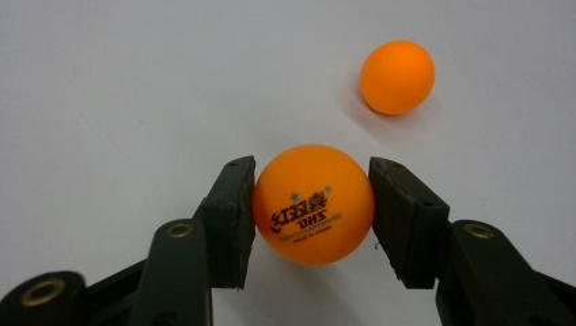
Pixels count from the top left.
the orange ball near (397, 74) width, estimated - 4 cm
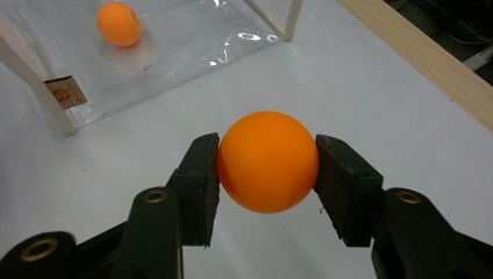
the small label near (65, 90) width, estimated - 2 cm
